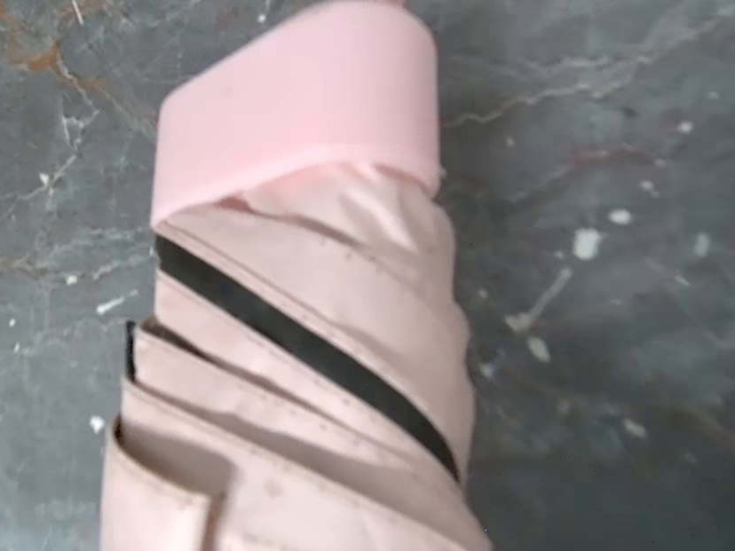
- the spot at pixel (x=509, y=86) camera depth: 131 mm
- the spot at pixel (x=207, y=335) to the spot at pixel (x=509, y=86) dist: 85 mm
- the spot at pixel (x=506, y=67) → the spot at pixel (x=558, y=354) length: 55 mm
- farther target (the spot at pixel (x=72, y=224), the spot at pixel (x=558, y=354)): the spot at pixel (x=72, y=224)
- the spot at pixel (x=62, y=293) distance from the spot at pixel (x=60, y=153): 32 mm
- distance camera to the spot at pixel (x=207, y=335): 74 mm
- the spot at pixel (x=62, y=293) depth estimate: 137 mm
